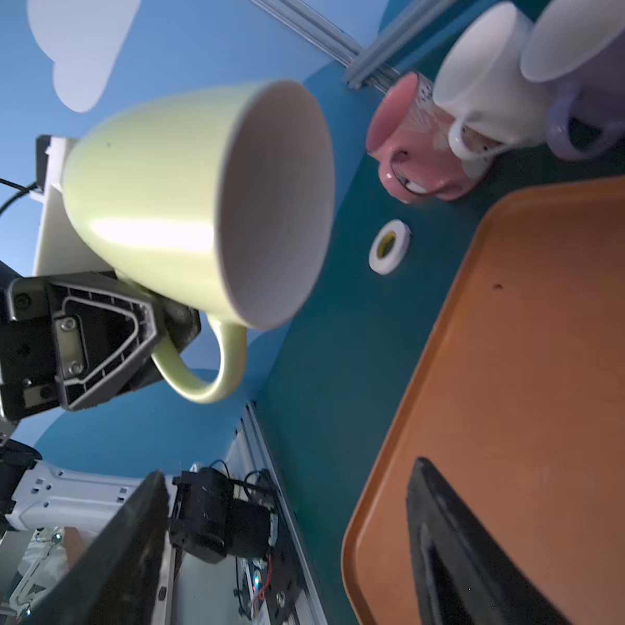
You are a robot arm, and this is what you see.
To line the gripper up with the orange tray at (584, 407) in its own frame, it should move 193 mm to the right and 67 mm down.
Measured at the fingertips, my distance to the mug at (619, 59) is 312 mm.
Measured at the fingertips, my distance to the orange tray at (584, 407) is 228 mm.
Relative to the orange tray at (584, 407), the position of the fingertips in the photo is lower.
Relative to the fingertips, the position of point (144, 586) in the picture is lower.
